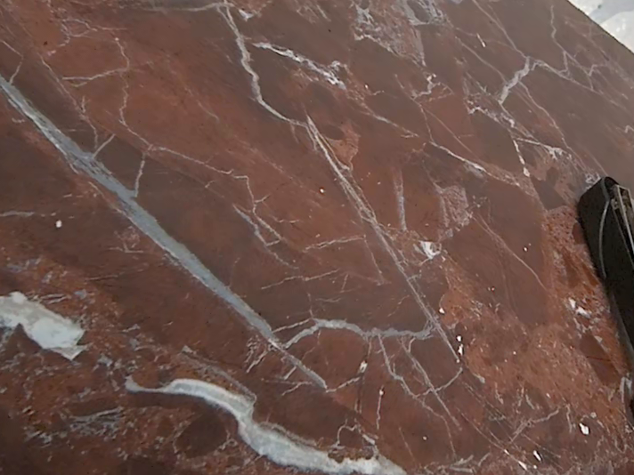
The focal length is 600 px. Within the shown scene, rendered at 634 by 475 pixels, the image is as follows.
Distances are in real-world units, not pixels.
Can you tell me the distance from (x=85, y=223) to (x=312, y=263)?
0.095 meters

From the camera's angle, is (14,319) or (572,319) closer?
(14,319)

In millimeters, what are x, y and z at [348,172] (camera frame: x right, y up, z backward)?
(19, 33, -315)

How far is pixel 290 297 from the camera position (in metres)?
0.267

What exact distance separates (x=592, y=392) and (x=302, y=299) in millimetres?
183

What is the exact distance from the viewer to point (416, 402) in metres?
0.272

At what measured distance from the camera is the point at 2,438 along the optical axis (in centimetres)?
20.1

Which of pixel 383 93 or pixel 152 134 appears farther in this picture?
pixel 383 93

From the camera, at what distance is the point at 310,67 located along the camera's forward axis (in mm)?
338

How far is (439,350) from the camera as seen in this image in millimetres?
291

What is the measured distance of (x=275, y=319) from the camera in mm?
259

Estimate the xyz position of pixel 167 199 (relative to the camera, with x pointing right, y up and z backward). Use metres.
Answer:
(-0.060, 0.016, -0.261)

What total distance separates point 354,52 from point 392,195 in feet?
0.308

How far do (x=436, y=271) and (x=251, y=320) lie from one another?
0.108 meters

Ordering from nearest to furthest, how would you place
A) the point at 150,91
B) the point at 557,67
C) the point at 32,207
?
1. the point at 32,207
2. the point at 150,91
3. the point at 557,67

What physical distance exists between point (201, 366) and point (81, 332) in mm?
43

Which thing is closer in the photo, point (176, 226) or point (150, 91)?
point (176, 226)

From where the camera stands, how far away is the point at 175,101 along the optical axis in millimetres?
284

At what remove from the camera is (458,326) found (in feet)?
0.998

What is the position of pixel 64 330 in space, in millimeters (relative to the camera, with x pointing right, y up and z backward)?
(-83, -29, -221)

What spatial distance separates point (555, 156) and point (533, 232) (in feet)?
0.274

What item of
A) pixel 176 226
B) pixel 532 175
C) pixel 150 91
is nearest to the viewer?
pixel 176 226

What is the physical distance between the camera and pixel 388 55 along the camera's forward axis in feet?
1.233
